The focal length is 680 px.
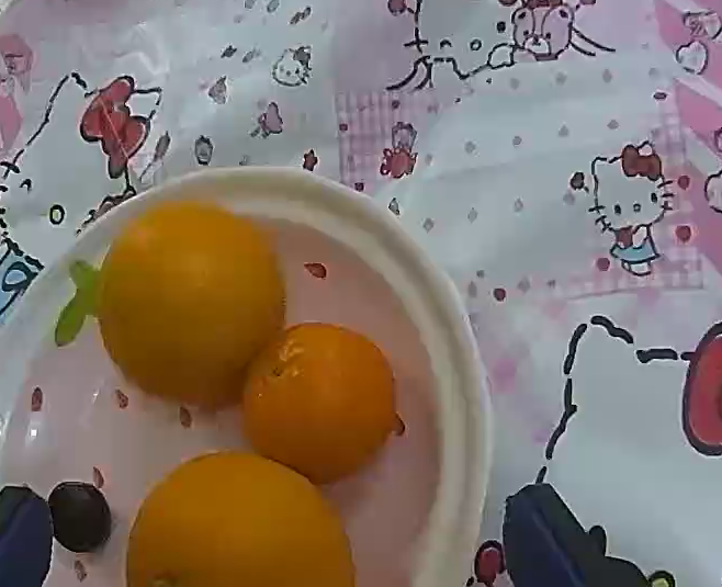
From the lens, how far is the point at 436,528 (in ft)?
0.523

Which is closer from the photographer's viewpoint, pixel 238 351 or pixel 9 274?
pixel 238 351

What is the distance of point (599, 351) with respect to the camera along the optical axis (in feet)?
0.554

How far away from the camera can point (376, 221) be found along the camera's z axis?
0.198 metres

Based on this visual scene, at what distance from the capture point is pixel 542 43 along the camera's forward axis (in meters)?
0.213

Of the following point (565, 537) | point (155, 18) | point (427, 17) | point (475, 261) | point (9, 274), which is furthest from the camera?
point (155, 18)

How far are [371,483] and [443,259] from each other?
6.9 cm

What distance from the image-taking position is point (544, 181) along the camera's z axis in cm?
19.4

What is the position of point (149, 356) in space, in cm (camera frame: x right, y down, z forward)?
(-6.0, 1.8, 18.6)

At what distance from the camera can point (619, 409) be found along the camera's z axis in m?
0.160

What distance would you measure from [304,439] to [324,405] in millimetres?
10

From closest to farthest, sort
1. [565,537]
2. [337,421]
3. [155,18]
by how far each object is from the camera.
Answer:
[565,537] → [337,421] → [155,18]

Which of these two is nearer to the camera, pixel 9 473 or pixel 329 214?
pixel 329 214

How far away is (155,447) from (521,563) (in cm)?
15.6

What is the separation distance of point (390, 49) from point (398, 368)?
112mm

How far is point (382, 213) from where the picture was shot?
197 millimetres

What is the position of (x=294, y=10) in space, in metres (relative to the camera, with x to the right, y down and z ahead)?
(-0.024, -0.113, 0.253)

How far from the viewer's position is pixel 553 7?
0.708ft

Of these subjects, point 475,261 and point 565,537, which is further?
point 475,261

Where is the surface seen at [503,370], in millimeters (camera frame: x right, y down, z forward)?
(39, 20, 181)

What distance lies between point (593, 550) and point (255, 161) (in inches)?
7.27

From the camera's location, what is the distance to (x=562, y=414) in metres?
0.167

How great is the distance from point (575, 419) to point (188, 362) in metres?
0.106
